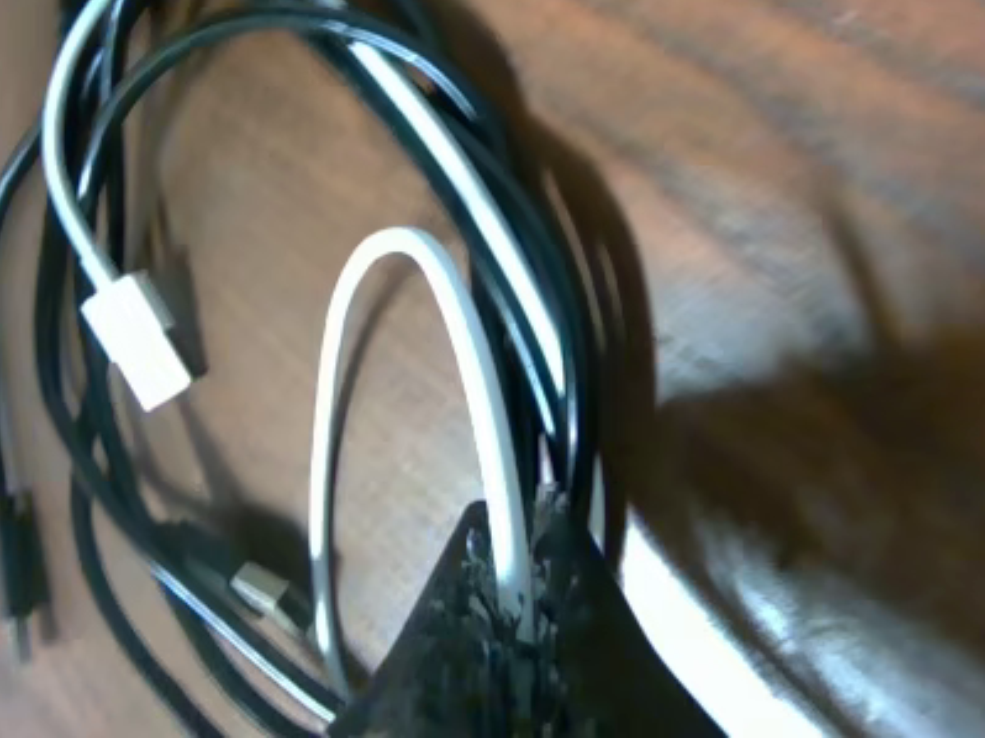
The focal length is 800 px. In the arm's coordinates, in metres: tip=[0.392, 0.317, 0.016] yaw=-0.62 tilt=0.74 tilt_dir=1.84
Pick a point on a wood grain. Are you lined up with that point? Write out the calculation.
Wood grain: at (904, 72)
Going straight down, the gripper lands at: (590, 538)
Offset right in the image ≈ 0.041 m
Offset up in the image ≈ 0.058 m
Image right, in the arm's axes = (cos(yaw), sin(yaw)) = (cos(-0.62), sin(-0.62)) = (0.814, -0.581)
Image up, in the arm's axes = (-sin(yaw), cos(yaw)) = (0.581, 0.814)
Move = offset right × image right + offset up × image up = 0.041 × (0.814, -0.581) + 0.058 × (0.581, 0.814) = (0.067, 0.023) m
Target = tip + move = (0.392, 0.317) + (0.067, 0.023) = (0.459, 0.340) m
Distance to move = √(0.067² + 0.023²) = 0.071 m
Lined up (within 0.02 m)? 0.071 ≥ 0.02, so no
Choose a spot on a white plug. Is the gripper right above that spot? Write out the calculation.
White plug: at (124, 309)
Going straight down, the gripper lands at: (590, 538)
Offset right in the image ≈ -0.100 m
Offset up in the image ≈ 0.030 m
Image right, in the arm's axes = (cos(yaw), sin(yaw)) = (cos(-0.62), sin(-0.62)) = (0.814, -0.581)
Image up, in the arm's axes = (-sin(yaw), cos(yaw)) = (0.581, 0.814)
Move = offset right × image right + offset up × image up = -0.100 × (0.814, -0.581) + 0.030 × (0.581, 0.814) = (-0.064, 0.083) m
Target = tip + move = (0.392, 0.317) + (-0.064, 0.083) = (0.328, 0.400) m
Distance to move = √((-0.064)² + 0.083²) = 0.105 m
Lined up (within 0.02 m)? 0.105 ≥ 0.02, so no
